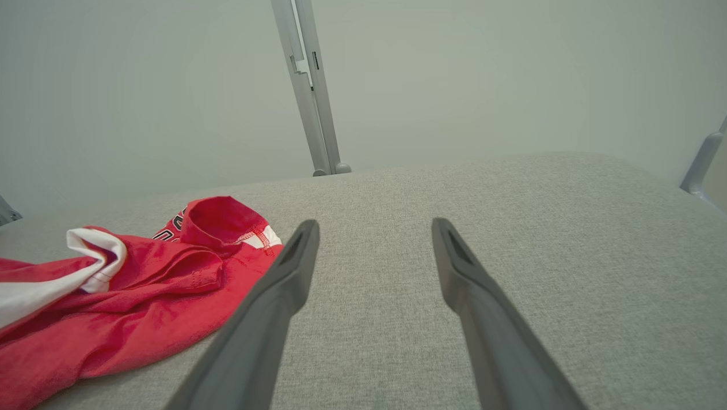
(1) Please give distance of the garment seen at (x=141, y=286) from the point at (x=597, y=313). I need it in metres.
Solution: ~0.34m
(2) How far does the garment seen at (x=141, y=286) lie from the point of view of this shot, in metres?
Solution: ~0.23m
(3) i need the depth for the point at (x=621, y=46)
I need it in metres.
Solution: ~0.56m
